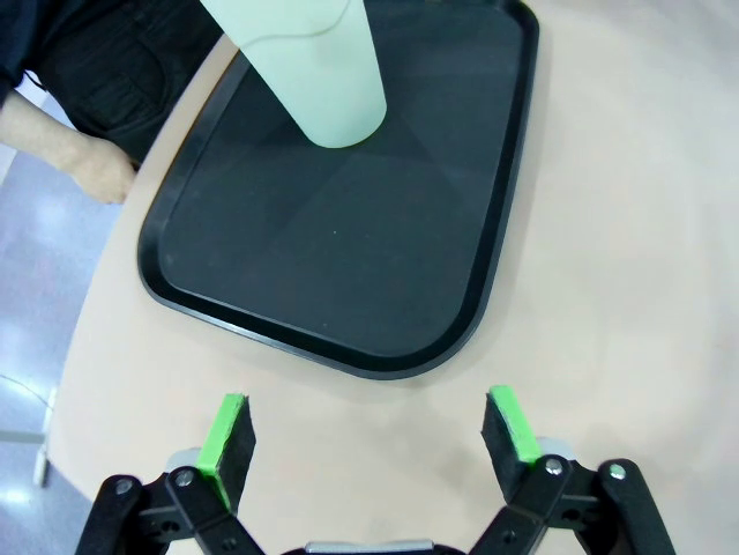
Question: Estimate how far from the lens the spot at (506, 90) is. (Unit: cm) No need to be exact. Answer in JSON.
Answer: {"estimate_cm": 27}

Question: Where along the depth axis is the spot at (491, 41), counting from the camera (cm)? No need to be exact. Answer in JSON.
Answer: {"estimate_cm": 29}

Question: Can you tell how far the tall pale mint-green tumbler at (314, 64) is from the camera (cm)? No need to be exact. Answer in JSON.
Answer: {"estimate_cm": 21}

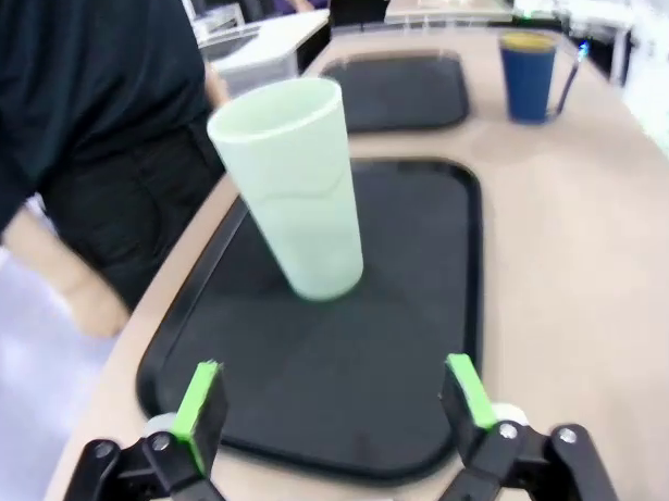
Question: Estimate how far from the lens the person at (86, 90) is. (Unit: cm) No need to be exact. Answer in JSON.
Answer: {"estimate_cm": 35}

Question: Where along the depth axis is the pale worktop at (596, 275), counting from the camera (cm)? No need to be exact. Answer in JSON.
Answer: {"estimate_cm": 28}

Question: Can you tell how far the spot at (332, 52) is from the camera (cm)? No need to be exact. Answer in JSON.
Answer: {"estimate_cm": 85}

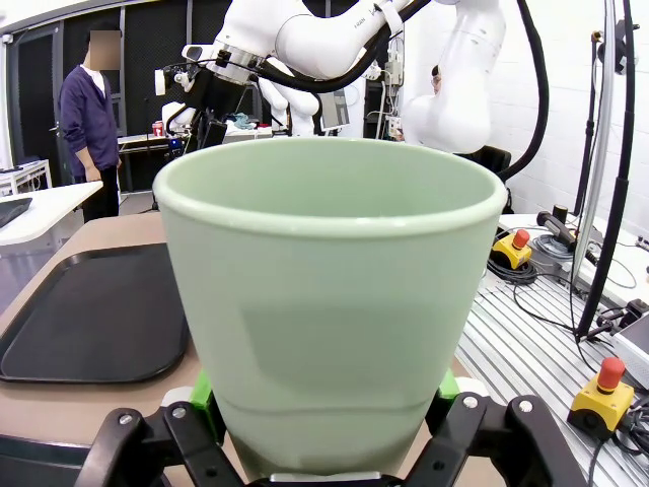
Question: Estimate how far from the lens the tumbler at (330, 294) is. (Unit: cm) No need to be exact. Answer in JSON.
Answer: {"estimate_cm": 6}

Question: Where along the depth axis is the spot at (257, 361), counting from the camera (cm)? No need to be exact. Answer in JSON.
Answer: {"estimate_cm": 7}

Question: Can you tell how far the spot at (254, 428) is from the camera (cm)? No need to be exact. Answer in JSON.
Answer: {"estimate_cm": 9}

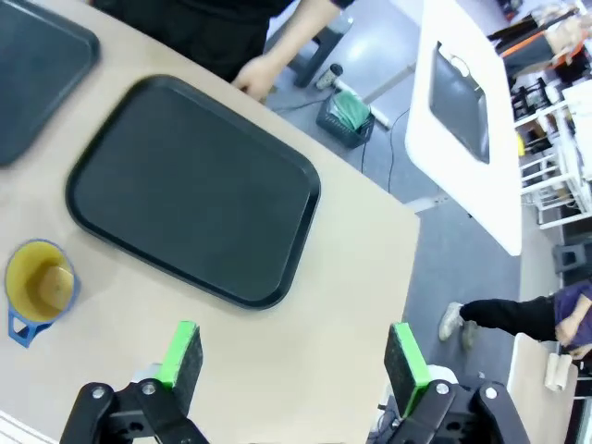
Question: Estimate how far from the lens the white side table at (462, 111) is. (Unit: cm) No need to be exact. Answer in JSON.
Answer: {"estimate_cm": 89}

Question: Where along the depth axis is the spot at (130, 152), counting from the camera (cm)? No need to be exact. Answer in JSON.
Answer: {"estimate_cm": 41}

Question: Can you tell how far the mug at (37, 289) is from the camera (cm)? No need to be exact. Answer in JSON.
Answer: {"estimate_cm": 31}

